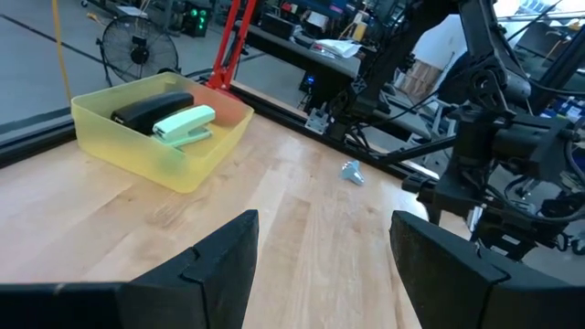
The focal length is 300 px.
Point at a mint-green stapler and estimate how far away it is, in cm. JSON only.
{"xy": [181, 129], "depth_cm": 48.4}
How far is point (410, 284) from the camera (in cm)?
9.0
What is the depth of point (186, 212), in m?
0.38
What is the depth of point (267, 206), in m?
0.46
